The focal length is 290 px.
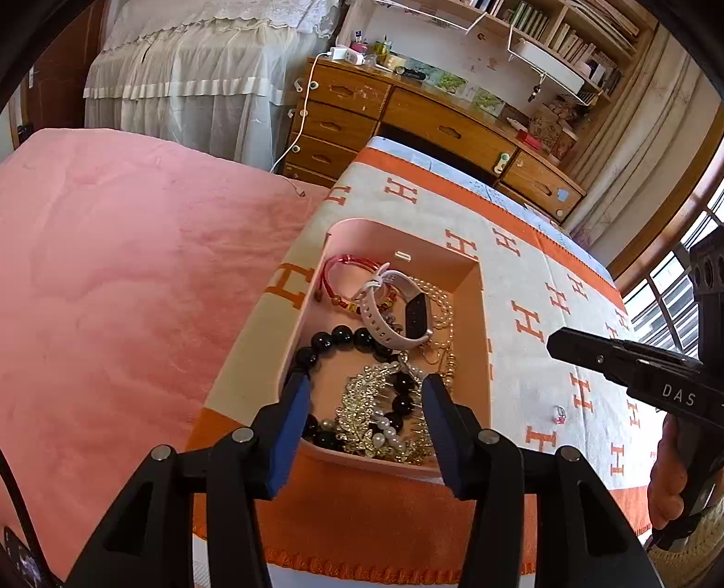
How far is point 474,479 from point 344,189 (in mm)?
328

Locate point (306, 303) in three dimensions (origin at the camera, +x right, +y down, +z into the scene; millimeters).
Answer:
(-32, 5, 166)

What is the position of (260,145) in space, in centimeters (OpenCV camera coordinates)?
(-41.7, -61.8, 102.3)

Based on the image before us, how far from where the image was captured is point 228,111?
0.891m

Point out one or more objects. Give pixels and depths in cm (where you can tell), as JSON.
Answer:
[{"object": "white smartwatch", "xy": [400, 310]}, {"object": "pink quilt", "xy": [107, 273]}, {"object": "red cord bracelet", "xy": [345, 268]}, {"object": "pink open box", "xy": [483, 329], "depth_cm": 19.5}, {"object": "black bead bracelet", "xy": [338, 339]}, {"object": "small ring", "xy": [558, 414]}]

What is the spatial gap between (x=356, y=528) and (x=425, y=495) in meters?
0.052

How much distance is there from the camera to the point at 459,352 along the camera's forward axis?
0.218m

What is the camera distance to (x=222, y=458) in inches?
2.43

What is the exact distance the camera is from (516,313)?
29.2cm

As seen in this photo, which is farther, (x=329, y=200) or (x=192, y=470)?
(x=329, y=200)

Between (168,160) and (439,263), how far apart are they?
24.67 inches

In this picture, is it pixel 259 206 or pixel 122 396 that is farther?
pixel 259 206

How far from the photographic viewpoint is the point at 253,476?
60 millimetres

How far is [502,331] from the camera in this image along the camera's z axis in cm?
26.6

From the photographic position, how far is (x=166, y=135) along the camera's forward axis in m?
0.958

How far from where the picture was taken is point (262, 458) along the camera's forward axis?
0.067 meters

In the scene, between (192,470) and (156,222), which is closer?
(192,470)

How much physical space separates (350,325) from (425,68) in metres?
1.493
